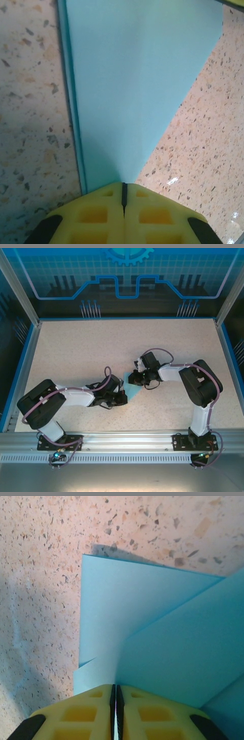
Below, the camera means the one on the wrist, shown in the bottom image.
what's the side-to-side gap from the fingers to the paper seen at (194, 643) 0.026 meters to the right
